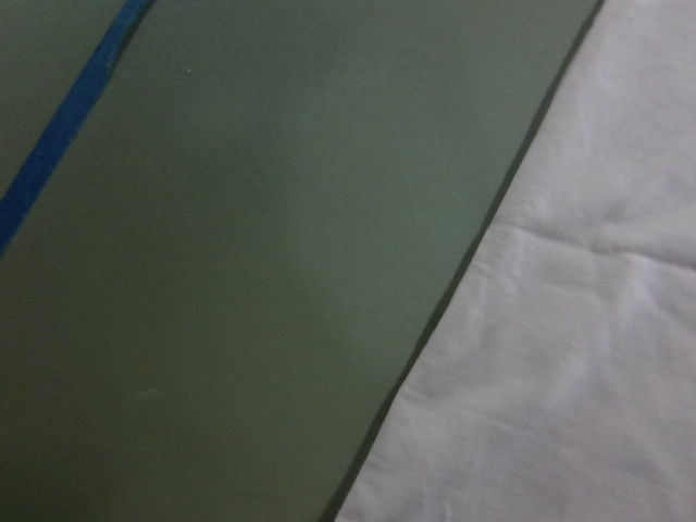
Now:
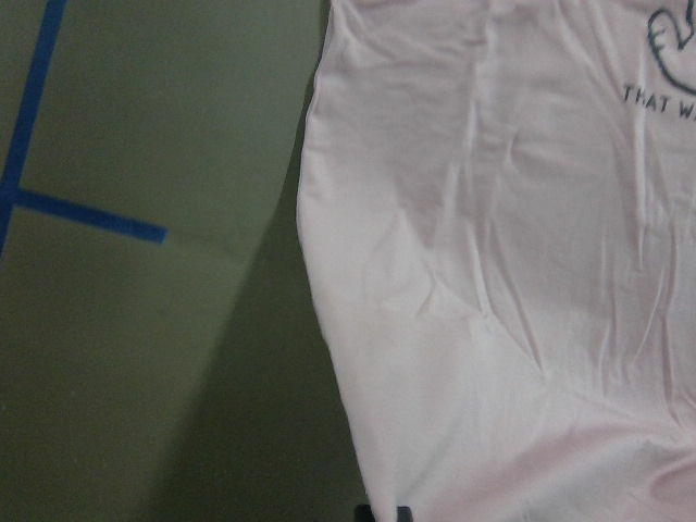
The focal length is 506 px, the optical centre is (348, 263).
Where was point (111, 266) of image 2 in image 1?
out of view
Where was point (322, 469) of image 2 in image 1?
out of view
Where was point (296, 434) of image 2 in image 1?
out of view
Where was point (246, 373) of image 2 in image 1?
out of view
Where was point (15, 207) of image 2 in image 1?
out of view
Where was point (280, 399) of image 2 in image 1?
out of view
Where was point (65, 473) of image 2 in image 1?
out of view
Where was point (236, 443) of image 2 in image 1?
out of view
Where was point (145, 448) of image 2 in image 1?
out of view
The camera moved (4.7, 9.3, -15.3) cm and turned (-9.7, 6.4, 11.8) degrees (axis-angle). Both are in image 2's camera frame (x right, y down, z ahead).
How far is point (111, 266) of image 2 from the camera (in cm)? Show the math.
Match in image 1: out of view, so can't triangulate
Depth ≈ 30.9 cm
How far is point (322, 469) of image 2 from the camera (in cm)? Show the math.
Match in image 1: out of view, so can't triangulate
Depth ≈ 32.6 cm
